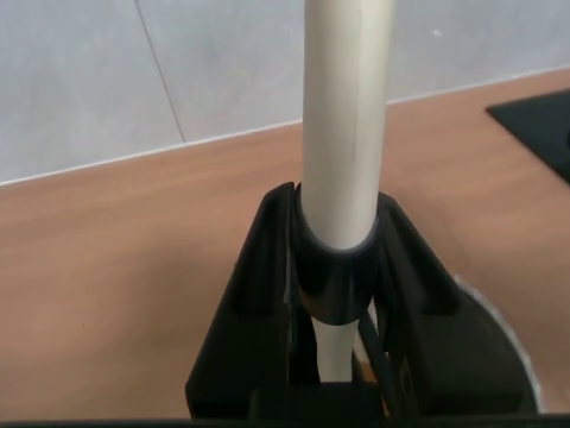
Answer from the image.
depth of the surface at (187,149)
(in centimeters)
about 61cm

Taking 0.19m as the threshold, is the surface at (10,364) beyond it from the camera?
yes

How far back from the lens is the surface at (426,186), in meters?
about 0.53m

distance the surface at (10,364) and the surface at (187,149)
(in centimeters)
about 36cm

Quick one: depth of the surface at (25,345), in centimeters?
about 40cm

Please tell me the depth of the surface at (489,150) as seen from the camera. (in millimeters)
about 568mm

